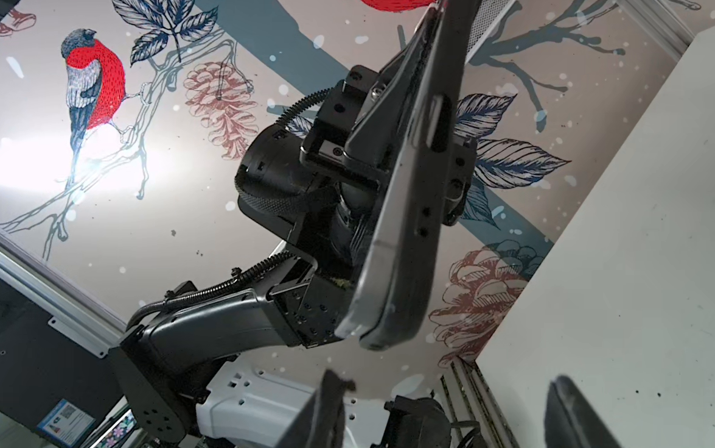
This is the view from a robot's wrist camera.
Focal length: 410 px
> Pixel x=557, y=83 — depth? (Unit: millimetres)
716
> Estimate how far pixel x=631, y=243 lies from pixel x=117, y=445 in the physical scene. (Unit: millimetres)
936
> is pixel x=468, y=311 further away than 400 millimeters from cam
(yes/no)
yes
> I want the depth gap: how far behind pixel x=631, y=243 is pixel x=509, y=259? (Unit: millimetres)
271
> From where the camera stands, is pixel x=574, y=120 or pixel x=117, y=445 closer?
pixel x=574, y=120
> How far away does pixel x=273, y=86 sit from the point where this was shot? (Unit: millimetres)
753
